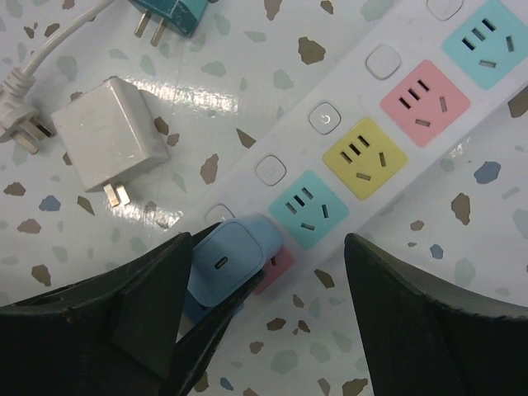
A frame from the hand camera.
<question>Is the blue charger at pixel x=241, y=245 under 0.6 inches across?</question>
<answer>no</answer>
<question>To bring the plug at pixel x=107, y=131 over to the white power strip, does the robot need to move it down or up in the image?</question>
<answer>up</answer>
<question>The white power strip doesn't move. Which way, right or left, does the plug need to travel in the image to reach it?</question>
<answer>right</answer>
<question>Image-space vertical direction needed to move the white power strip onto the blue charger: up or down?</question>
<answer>down</answer>
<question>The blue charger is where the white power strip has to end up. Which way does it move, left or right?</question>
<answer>left</answer>
